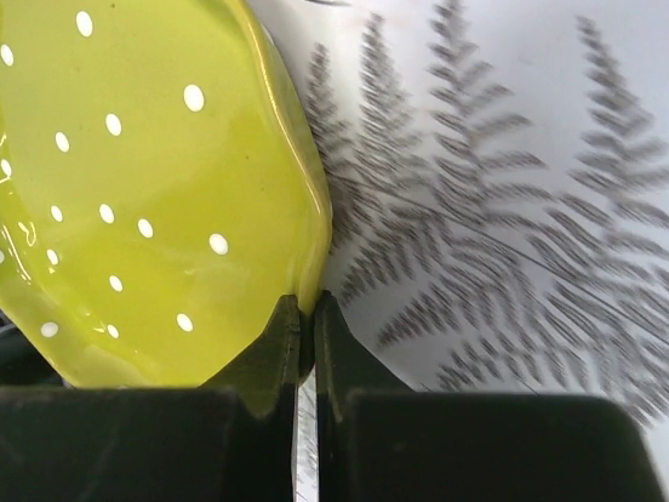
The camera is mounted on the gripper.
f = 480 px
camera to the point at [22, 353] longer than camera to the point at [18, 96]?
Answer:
Yes.
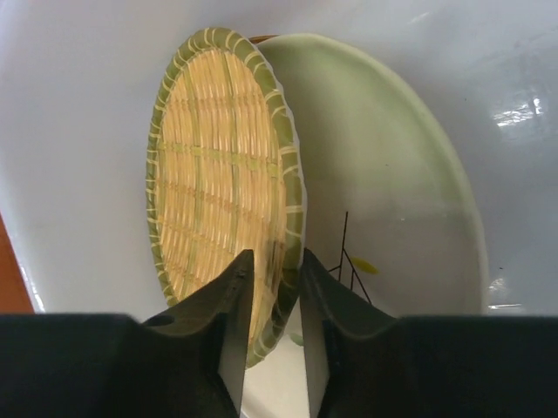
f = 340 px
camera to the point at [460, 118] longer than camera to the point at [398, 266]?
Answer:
Yes.
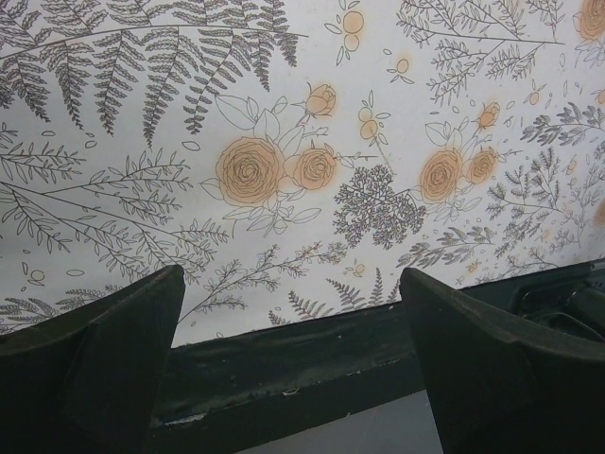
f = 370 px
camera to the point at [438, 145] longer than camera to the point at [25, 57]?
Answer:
Yes.
